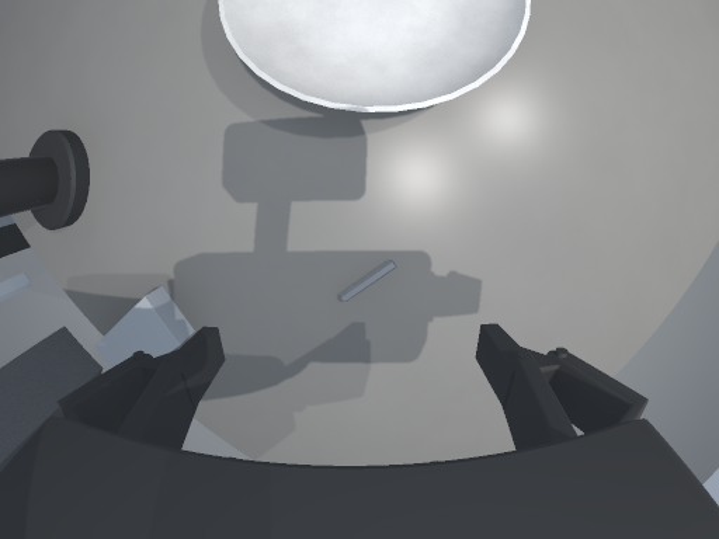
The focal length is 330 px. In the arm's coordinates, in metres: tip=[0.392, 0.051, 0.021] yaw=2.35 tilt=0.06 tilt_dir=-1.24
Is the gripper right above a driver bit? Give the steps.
Driver bit: pixel (368, 281)
Where the gripper would land: (360, 272)
Error right in the image ≈ 0.006 m
Error up in the image ≈ -0.003 m
Image right, in the arm's axes = (cos(yaw), sin(yaw)) = (cos(2.35), sin(2.35)) = (-0.703, 0.711)
Image up, in the arm's axes = (-sin(yaw), cos(yaw)) = (-0.711, -0.703)
Move = error right × image right + error up × image up = 0.006 × (-0.703, 0.711) + (-0.003) × (-0.711, -0.703) = (-0.002, 0.006) m
Target = tip + move = (0.392, 0.051) + (-0.002, 0.006) = (0.390, 0.057) m
Distance to move = √((-0.002)² + 0.006²) = 0.006 m
Lined up (within 0.02 m)? 0.006 < 0.02, so yes
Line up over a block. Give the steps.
Block: pixel (146, 330)
Where the gripper would land: (360, 272)
Error right in the image ≈ -0.162 m
Error up in the image ≈ -0.039 m
Image right, in the arm's axes = (cos(yaw), sin(yaw)) = (cos(2.35), sin(2.35)) = (-0.703, 0.711)
Image up, in the arm's axes = (-sin(yaw), cos(yaw)) = (-0.711, -0.703)
Move = error right × image right + error up × image up = -0.162 × (-0.703, 0.711) + (-0.039) × (-0.711, -0.703) = (0.142, -0.088) m
Target = tip + move = (0.392, 0.051) + (0.142, -0.088) = (0.534, -0.037) m
Distance to move = √(0.142² + (-0.088)²) = 0.167 m
Already lined up (within 0.02 m)? 0.167 ≥ 0.02, so no
